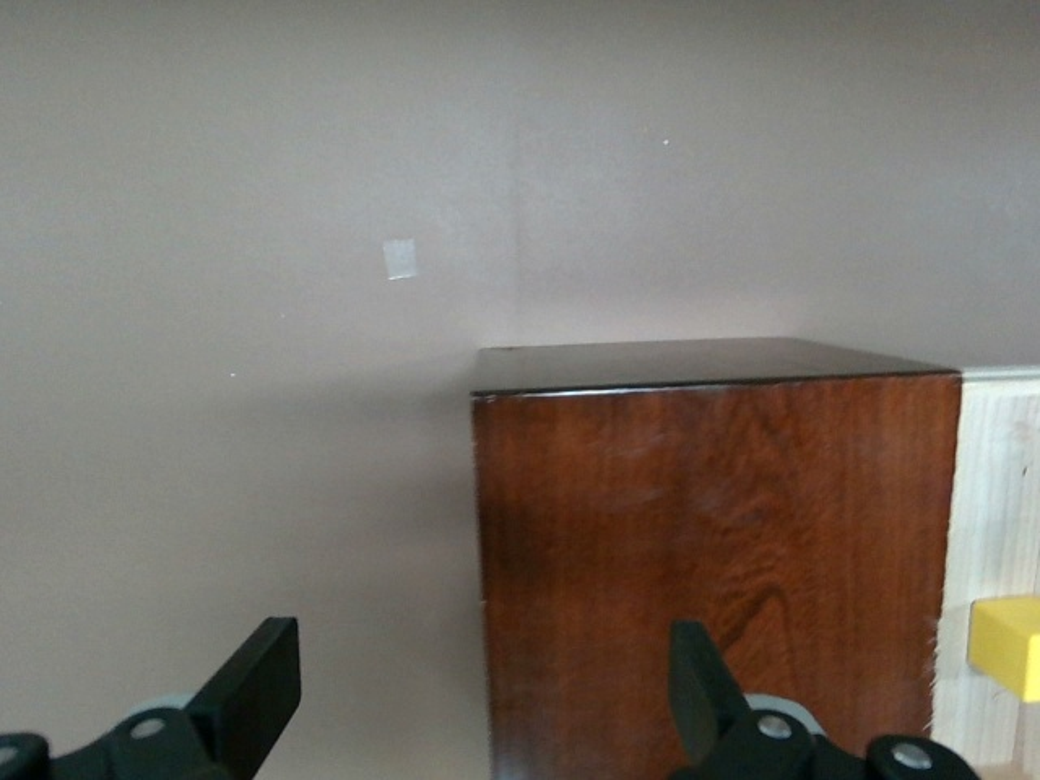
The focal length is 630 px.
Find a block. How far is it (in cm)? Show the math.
Position in the image: (1008, 644)
Opposite edges: (1003, 597), (1003, 686)
Apparent span = 686 − 597 = 89 px
Real span ≈ 6.1 cm
Depth = focal length × real span / apparent span = 630 × 6.1 / 89 = 43.2 cm
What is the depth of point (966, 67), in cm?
50.0
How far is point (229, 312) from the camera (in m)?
0.50
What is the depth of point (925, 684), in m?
0.36
